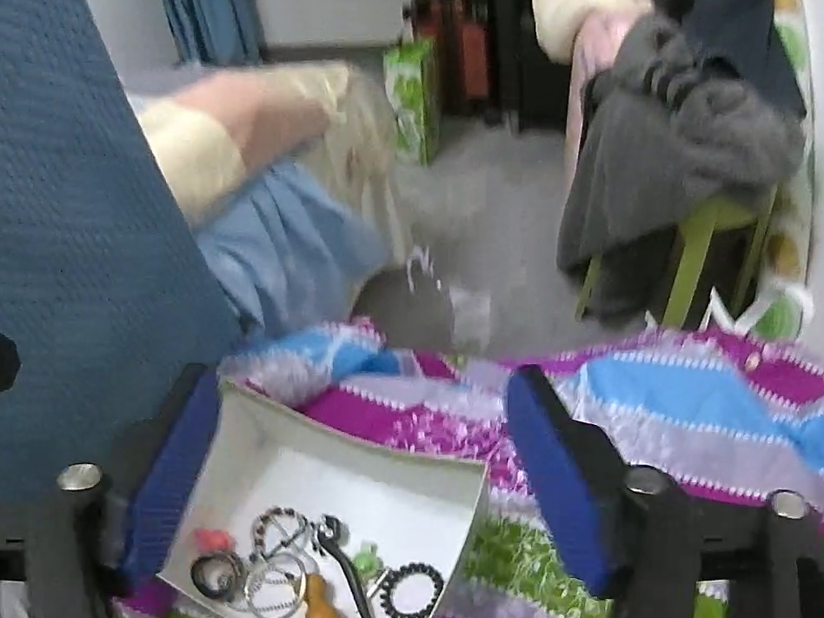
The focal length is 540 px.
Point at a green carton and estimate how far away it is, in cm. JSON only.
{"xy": [411, 67], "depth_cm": 146.0}
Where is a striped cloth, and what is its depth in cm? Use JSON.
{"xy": [740, 420], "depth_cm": 39.7}
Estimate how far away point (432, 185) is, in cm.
157.6
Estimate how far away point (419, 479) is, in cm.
40.3
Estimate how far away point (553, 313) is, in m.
1.119
